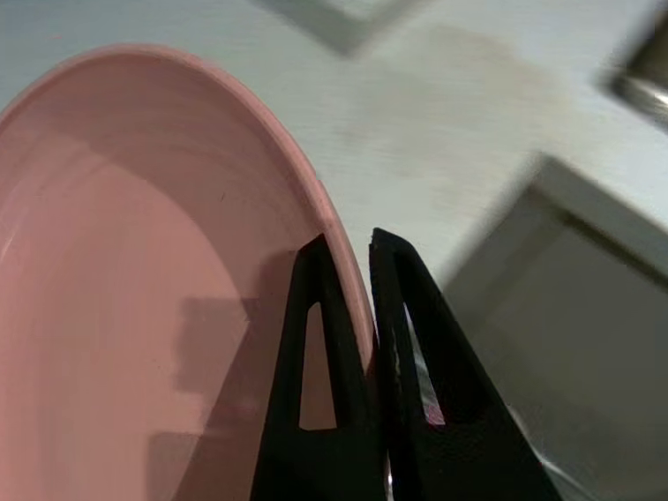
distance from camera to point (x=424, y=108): 47 centimetres
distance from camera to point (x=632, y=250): 48 centimetres
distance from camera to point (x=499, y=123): 47 centimetres
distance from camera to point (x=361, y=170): 42 centimetres
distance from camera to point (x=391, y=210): 40 centimetres
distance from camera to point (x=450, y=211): 41 centimetres
